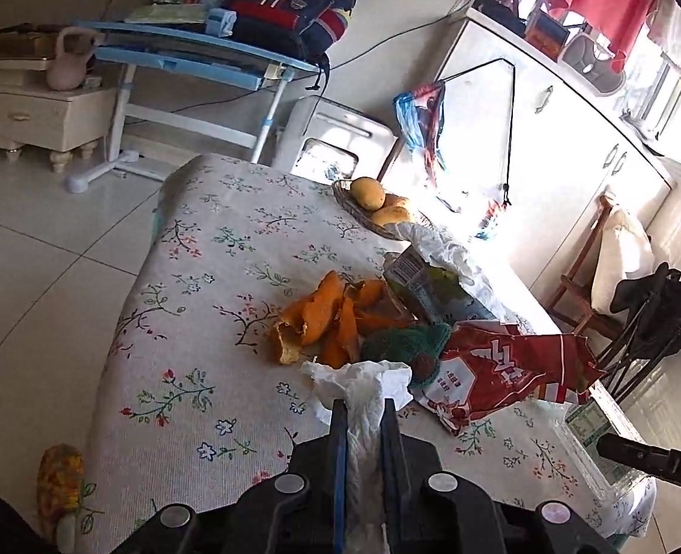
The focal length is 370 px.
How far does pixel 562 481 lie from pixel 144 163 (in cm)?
158.3

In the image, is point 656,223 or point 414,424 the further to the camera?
point 656,223

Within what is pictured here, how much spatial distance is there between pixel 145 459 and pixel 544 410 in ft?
1.023

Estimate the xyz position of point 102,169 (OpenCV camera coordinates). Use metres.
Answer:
(-0.879, -0.423, 1.131)

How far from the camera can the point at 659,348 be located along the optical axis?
2.992 ft

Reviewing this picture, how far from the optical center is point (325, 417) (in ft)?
0.632

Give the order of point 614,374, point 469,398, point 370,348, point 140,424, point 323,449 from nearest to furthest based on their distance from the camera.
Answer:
point 323,449, point 140,424, point 469,398, point 370,348, point 614,374

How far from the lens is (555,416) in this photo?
280 mm

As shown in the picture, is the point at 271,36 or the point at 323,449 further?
the point at 271,36

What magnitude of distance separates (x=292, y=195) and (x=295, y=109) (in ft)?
2.664

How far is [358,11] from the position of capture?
111.8 centimetres

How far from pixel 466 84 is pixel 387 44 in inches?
14.30

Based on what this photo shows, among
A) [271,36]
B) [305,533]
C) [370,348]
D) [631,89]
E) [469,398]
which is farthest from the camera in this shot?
[631,89]

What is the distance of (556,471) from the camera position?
0.218m

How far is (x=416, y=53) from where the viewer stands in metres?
1.198

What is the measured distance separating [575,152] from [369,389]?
1434 mm

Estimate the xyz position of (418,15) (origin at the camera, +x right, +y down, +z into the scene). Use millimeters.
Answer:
(273, -995, 1117)

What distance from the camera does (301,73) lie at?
103.6 cm

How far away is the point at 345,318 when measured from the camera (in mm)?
242

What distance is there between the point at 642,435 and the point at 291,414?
1.576 meters

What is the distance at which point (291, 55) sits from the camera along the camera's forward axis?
84.7cm

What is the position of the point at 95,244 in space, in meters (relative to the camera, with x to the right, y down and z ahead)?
(-0.670, -0.108, 0.852)

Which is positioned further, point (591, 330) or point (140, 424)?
point (591, 330)
